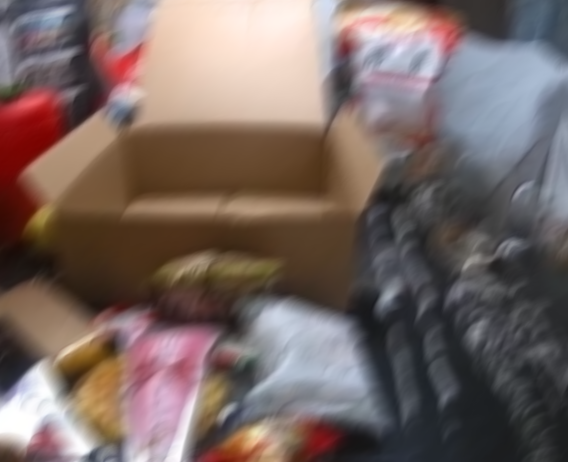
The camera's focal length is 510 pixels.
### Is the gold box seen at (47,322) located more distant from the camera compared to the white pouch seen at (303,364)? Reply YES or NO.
YES.

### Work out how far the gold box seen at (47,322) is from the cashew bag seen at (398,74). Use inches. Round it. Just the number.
21

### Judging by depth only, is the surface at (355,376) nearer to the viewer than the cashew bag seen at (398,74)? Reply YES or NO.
YES.

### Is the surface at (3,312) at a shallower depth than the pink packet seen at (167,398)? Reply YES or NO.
NO.

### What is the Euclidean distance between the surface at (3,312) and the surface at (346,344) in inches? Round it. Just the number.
9

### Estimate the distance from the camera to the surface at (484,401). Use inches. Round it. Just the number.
12

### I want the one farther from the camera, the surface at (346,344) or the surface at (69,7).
surface at (69,7)

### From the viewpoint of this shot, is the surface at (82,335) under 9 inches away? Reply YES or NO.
NO.

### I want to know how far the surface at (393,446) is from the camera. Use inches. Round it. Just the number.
11

